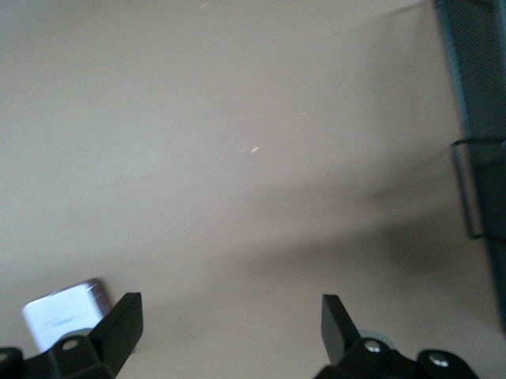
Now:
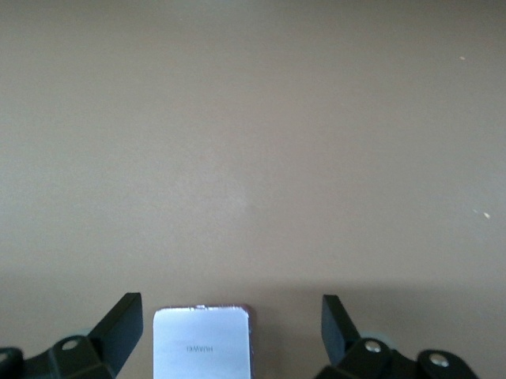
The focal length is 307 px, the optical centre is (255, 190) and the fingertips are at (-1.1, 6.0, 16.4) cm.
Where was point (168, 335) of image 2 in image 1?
[38, 320]
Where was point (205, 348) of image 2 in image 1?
[66, 320]
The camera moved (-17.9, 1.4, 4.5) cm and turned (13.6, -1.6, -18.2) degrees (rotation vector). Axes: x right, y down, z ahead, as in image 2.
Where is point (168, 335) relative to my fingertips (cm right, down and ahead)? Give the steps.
Same point in image 1: (38, 320)
Lens distortion: small
With the camera's turn undone = (38, 320) rotated by (-13.6, 1.6, 18.2) degrees = (-16, 327)
Shift in x = -16 - 168 = -184 px
Pixels from centre = -16 - 255 = -271 px
Depth = (focal length * move right - pixels from centre * move ahead) / shift = (307 * (-17.9) - (-271) * 4.5) / (-184) = (-5495.3 - (-1219.5)) / (-184) = -4275.8 / (-184) = 23.2 cm
Right of the camera = (x - centre x) * depth / focal length = (168 - 255) * 23.2 / 307 = -6.6 cm
Down from the camera = (y - centre y) * depth / focal length = (335 - 190) * 23.2 / 307 = 11.0 cm
Offset = (right, down, depth) - fingertips = (-6.6, 11.0, 23.2) - (-1.1, 6.0, 16.4) = (-5.5, 5.0, 6.8) cm
If I closed now, would that point be between the fingertips? no
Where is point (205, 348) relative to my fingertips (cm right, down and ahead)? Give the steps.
Same point in image 1: (66, 320)
Lens distortion: small
With the camera's turn undone = (66, 320) rotated by (-13.6, 1.6, 18.2) degrees = (11, 337)
Shift in x = 11 - 205 = -194 px
Pixels from centre = 11 - 255 = -244 px
Depth = (focal length * move right - pixels from centre * move ahead) / shift = (307 * (-17.9) - (-244) * 4.5) / (-194) = (-5495.3 - (-1098)) / (-194) = -4397.3 / (-194) = 22.7 cm
Right of the camera = (x - centre x) * depth / focal length = (205 - 255) * 22.7 / 307 = -3.7 cm
Down from the camera = (y - centre y) * depth / focal length = (348 - 190) * 22.7 / 307 = 11.7 cm
Offset = (right, down, depth) - fingertips = (-3.7, 11.7, 22.7) - (-1.1, 6.0, 16.4) = (-2.6, 5.7, 6.3) cm
If I closed now, would that point be between the fingertips? no
